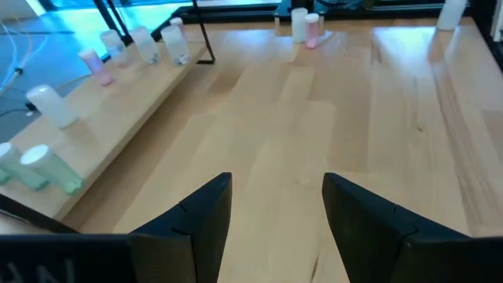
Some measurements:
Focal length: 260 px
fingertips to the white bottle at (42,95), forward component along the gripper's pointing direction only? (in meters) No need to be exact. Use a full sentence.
The fingertips would come level with the white bottle at (42,95) after a forward move of 0.26 meters.
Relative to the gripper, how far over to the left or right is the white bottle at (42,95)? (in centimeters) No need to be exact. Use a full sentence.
I need to move sideways to line up with the white bottle at (42,95), and the move is 31 centimeters to the left.
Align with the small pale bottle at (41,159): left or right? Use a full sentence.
To center on the small pale bottle at (41,159), the arm must translate left.
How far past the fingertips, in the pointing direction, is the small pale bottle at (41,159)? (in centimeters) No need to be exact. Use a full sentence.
Along where the gripper points, the separation between its tips and the small pale bottle at (41,159) is 14 centimeters.
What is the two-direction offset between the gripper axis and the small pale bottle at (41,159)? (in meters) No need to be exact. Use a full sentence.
The alignment correction needed for the small pale bottle at (41,159) in the gripper's frame is 0.23 meters to the left and 0.05 meters down.
